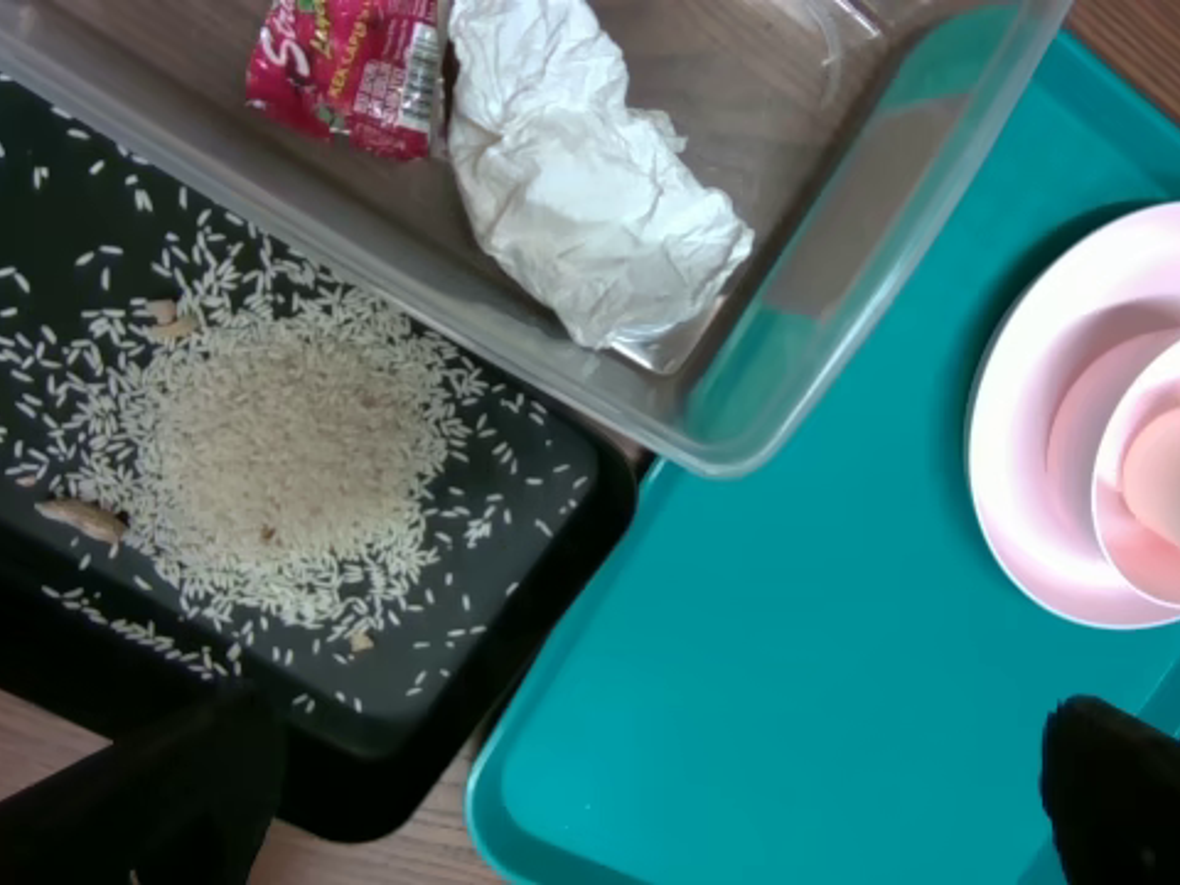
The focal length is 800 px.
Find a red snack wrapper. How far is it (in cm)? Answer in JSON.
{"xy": [345, 65], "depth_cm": 25.7}
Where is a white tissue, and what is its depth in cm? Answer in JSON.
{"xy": [601, 224], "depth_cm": 25.5}
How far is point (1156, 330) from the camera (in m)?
0.335
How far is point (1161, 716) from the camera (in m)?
0.394
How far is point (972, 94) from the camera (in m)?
0.222
